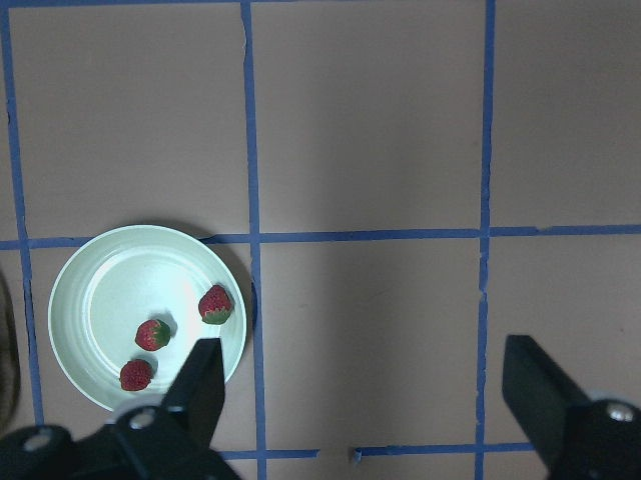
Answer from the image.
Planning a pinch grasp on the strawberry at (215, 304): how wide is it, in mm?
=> About 36 mm, judging by the image.
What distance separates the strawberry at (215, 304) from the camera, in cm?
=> I'd say 45.5 cm.
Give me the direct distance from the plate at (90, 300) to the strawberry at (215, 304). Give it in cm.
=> approx 13.5 cm
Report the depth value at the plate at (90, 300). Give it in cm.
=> 47.7 cm.
